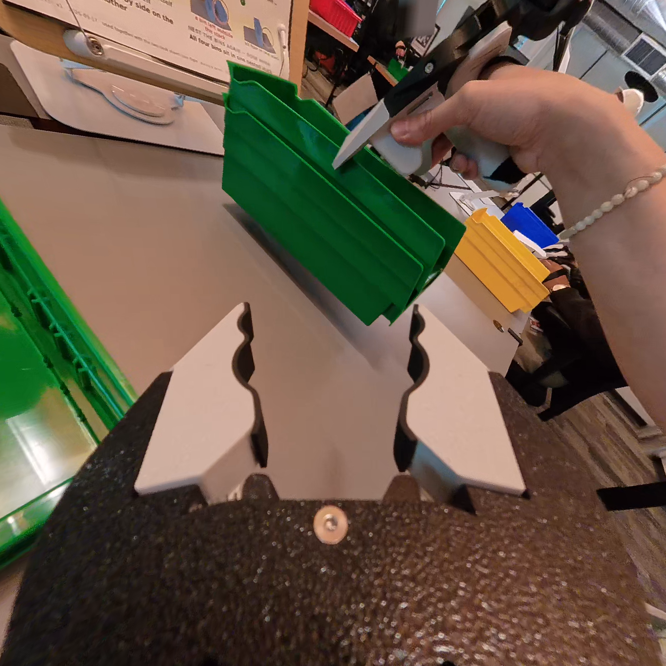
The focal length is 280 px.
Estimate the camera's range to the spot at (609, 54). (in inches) roughly 171.6in
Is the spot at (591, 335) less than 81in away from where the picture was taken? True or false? true
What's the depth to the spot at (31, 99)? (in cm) roughly 31.2cm
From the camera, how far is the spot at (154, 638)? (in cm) roughly 3.8cm
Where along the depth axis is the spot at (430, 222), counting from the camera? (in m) roughly 0.323m
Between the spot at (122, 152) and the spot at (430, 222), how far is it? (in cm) roughly 38.0cm
